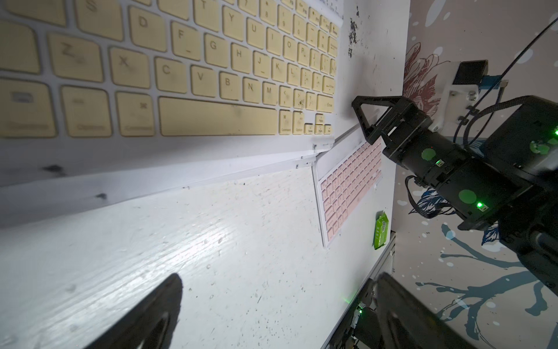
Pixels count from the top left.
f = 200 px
the point at 463,283 distance from viewpoint (inches): 21.6
measured depth of the point at 361,245 (inches): 17.2
more distant: the point at 215,263 or the point at 155,259: point at 215,263
the point at 69,96 camera depth (inches): 3.1
real distance the point at 215,263 to the point at 155,259 (inches): 2.0
depth of the point at 506,325 (inches): 19.9
depth at the point at 124,12 (inches): 3.4
